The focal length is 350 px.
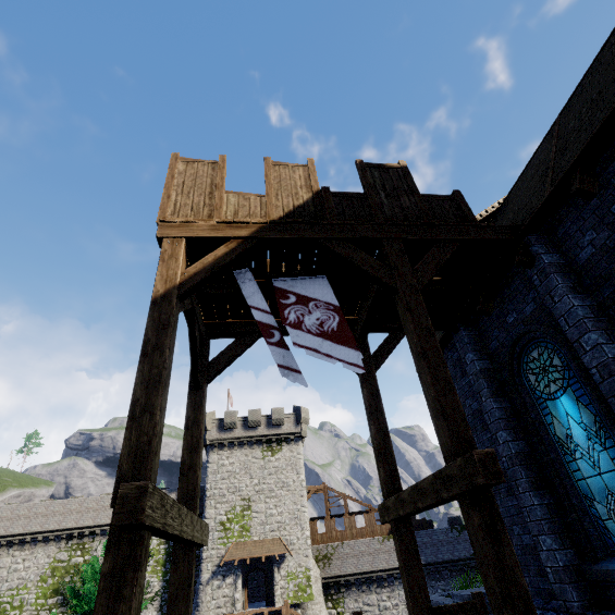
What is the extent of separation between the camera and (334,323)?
19.2 ft

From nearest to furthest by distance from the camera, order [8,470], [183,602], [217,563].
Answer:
[183,602] → [217,563] → [8,470]

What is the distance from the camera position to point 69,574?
3124 centimetres

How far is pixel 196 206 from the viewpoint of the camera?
6535 millimetres

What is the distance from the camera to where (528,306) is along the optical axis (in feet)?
23.5

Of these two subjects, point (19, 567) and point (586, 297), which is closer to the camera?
point (586, 297)

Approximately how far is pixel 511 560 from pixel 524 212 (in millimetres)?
6418

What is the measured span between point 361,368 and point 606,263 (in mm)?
4358

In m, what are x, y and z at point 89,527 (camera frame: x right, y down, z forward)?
(-20.79, 21.04, 33.10)

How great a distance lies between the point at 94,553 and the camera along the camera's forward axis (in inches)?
1271

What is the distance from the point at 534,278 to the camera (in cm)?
645

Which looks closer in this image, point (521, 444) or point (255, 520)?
point (521, 444)

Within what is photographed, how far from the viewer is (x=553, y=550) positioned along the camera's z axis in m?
6.06

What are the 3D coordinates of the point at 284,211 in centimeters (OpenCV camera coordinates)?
(-43, -181, 668)

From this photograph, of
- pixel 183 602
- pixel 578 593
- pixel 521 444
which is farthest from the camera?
pixel 521 444

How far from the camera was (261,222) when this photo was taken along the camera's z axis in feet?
20.5

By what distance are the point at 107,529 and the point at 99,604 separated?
3964 centimetres

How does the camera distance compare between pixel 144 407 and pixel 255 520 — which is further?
pixel 255 520

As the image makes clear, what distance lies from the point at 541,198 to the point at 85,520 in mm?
43553

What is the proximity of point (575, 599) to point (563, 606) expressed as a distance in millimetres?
365

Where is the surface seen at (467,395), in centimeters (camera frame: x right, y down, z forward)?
(438, 242, 936)

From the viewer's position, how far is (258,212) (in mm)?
6591

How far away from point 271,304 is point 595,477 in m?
6.94
